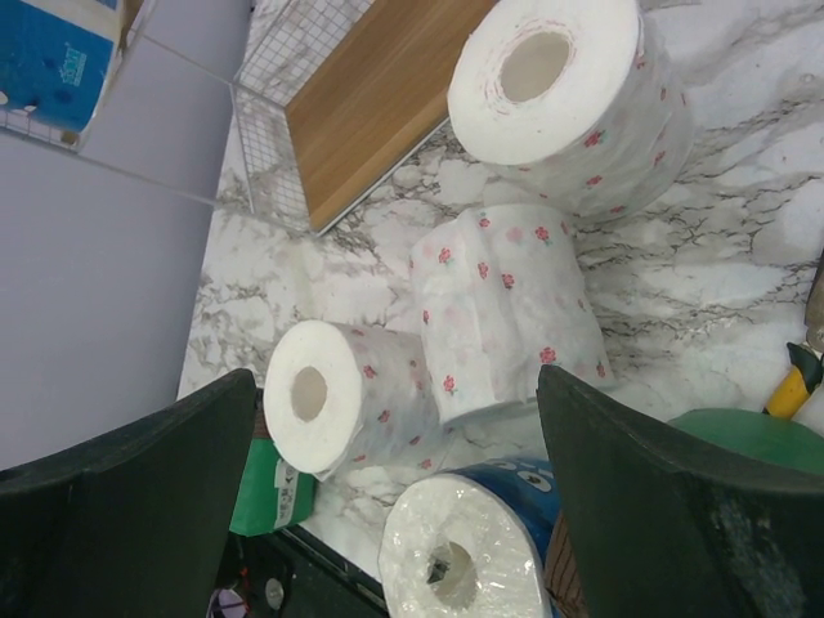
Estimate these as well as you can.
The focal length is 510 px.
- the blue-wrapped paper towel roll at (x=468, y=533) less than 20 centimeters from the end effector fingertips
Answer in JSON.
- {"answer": true}
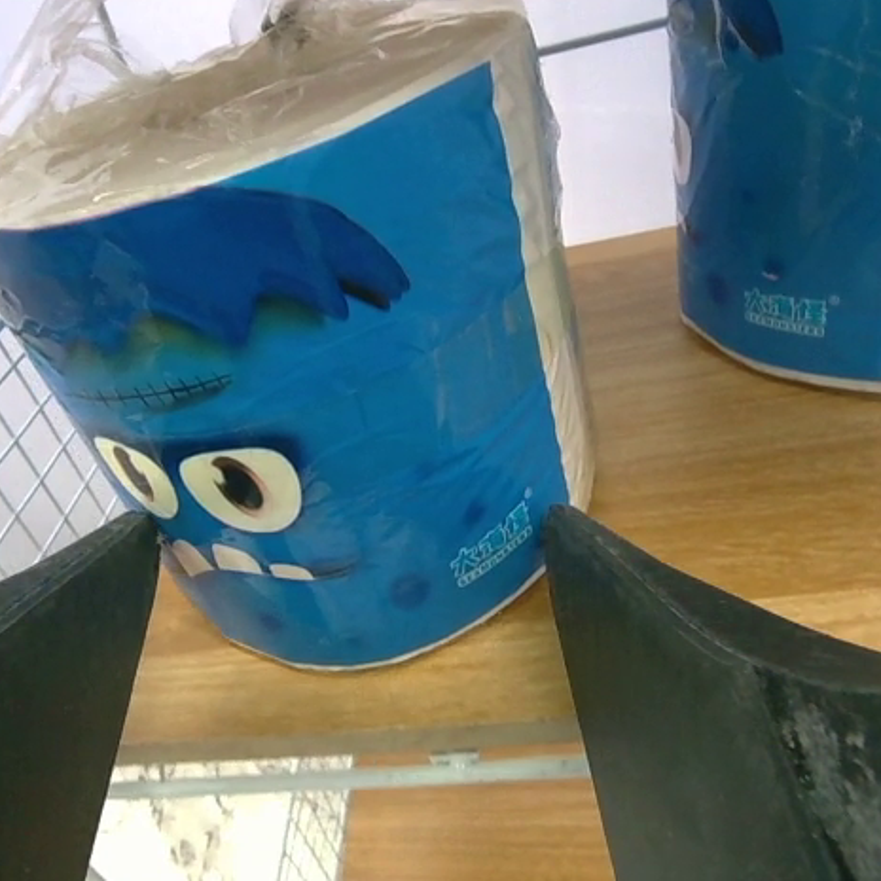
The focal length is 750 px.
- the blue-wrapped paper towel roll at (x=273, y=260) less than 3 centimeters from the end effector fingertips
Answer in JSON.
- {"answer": false}
